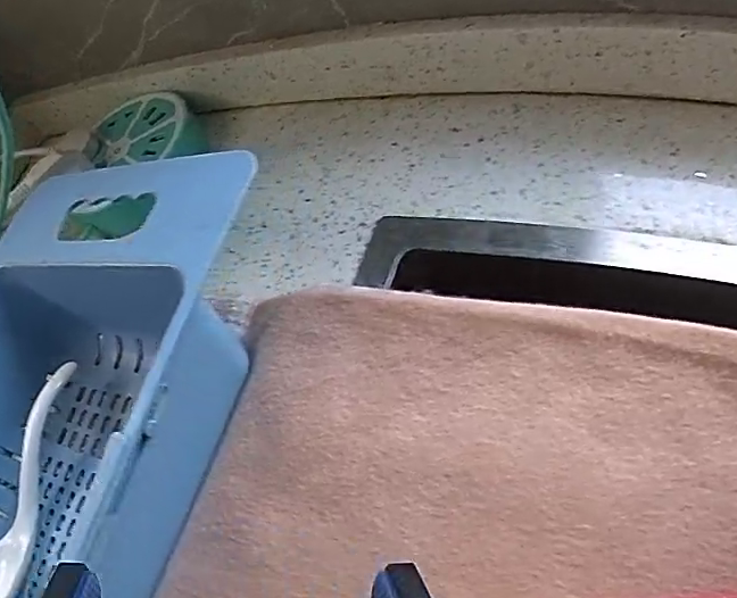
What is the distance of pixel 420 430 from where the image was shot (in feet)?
0.844

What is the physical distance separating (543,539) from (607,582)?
2.7cm

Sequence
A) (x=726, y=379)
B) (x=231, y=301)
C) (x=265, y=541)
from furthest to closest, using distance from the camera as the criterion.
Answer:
(x=231, y=301) > (x=265, y=541) > (x=726, y=379)

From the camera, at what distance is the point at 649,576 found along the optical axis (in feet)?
0.653

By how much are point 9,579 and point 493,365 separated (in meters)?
0.265

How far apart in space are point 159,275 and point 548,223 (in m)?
0.185

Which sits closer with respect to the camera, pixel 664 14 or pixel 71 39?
pixel 664 14

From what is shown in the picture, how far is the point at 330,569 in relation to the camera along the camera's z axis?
0.786 ft

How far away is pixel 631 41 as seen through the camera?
32.6 cm

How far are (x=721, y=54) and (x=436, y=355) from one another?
0.711 ft

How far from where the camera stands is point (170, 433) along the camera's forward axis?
0.272 m

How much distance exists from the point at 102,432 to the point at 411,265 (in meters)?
0.187

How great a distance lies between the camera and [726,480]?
20.6 centimetres

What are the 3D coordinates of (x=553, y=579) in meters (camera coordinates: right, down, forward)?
(0.063, 0.088, 0.210)

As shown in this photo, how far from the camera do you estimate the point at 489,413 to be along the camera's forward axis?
0.251m

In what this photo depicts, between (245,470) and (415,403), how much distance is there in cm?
7.5

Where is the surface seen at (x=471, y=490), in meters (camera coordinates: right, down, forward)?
(0.037, 0.065, 0.238)

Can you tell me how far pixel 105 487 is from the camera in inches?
9.23

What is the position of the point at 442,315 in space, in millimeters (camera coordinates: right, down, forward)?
(30, 6, 278)

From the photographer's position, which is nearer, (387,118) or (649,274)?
(649,274)

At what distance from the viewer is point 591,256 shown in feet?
1.024

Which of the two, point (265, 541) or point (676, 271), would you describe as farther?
point (676, 271)

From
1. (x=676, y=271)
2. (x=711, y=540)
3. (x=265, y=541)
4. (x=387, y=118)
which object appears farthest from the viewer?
(x=387, y=118)
